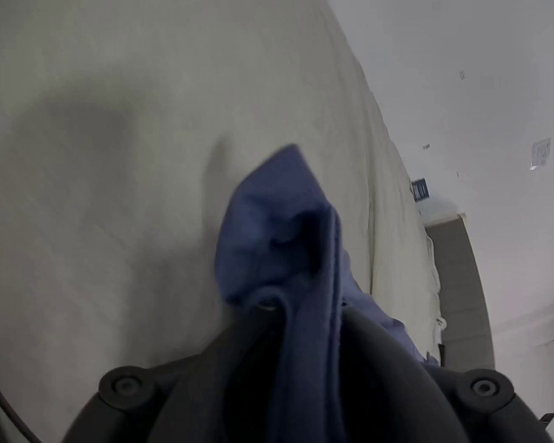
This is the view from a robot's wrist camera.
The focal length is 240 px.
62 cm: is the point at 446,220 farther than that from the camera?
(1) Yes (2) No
1
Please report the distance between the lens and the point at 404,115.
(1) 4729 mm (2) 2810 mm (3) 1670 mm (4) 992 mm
4
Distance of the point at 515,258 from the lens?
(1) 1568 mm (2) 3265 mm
1
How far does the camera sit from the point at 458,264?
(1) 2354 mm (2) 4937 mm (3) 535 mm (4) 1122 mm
4
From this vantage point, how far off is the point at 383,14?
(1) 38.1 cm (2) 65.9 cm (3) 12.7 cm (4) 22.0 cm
2
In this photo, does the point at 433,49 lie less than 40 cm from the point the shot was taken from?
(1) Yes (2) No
2
